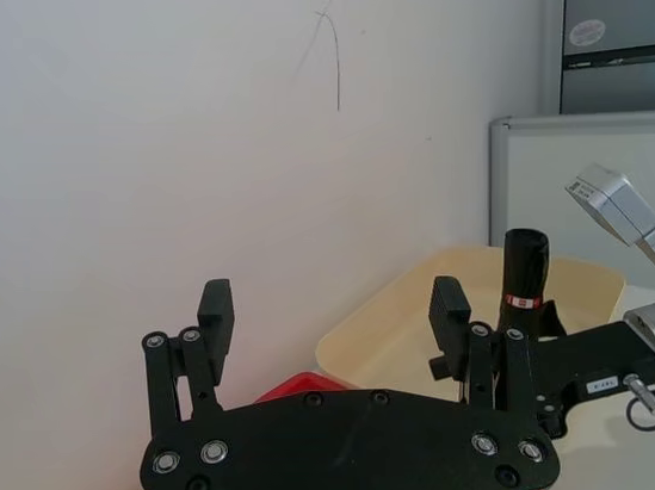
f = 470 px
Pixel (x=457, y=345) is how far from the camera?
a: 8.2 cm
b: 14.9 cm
b
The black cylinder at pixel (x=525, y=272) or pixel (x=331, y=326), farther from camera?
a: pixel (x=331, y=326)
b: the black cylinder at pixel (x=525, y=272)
a
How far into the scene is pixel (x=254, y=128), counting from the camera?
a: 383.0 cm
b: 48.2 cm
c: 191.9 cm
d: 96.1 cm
b
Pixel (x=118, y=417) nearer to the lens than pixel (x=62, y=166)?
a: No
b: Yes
a
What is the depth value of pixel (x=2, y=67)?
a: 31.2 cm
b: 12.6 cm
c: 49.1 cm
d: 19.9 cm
a
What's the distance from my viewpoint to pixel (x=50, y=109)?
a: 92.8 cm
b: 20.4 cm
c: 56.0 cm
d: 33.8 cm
d
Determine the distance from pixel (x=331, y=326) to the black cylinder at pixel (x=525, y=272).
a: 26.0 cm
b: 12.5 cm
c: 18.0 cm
a
